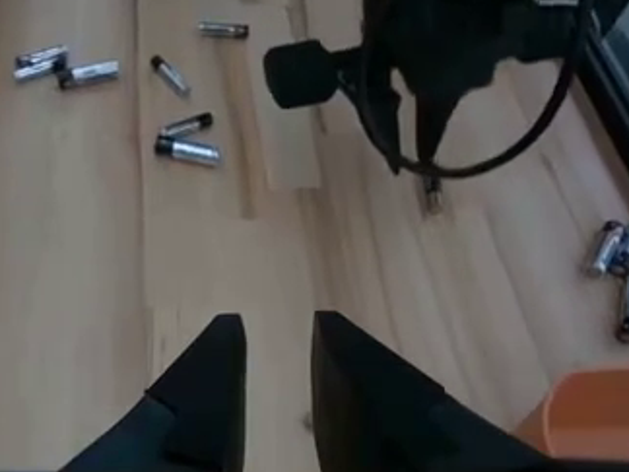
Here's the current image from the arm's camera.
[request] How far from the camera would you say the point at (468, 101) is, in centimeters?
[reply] Roughly 55.9 cm from the viewpoint.
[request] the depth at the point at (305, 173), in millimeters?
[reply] Depth: 483 mm.
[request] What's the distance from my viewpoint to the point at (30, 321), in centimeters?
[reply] It's roughly 37.5 cm from the lens.
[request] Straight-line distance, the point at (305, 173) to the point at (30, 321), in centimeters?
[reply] Around 22.5 cm, point to point.
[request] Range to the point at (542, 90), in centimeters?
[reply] It's roughly 58.7 cm from the lens.
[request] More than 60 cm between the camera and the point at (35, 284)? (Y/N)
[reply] N
